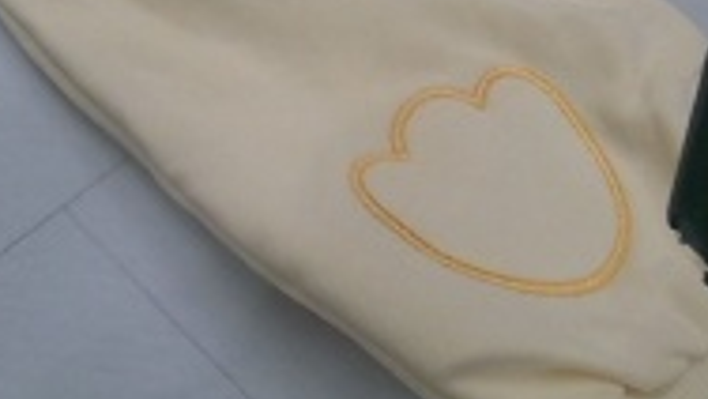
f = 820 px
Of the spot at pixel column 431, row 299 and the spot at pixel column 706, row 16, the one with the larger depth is the spot at pixel column 706, row 16.
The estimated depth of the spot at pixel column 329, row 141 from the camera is 18.1 centimetres.
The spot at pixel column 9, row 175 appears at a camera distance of 17.9 centimetres.
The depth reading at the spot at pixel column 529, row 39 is 20.4 centimetres.
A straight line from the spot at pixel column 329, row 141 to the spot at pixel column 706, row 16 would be 12.4 centimetres long.
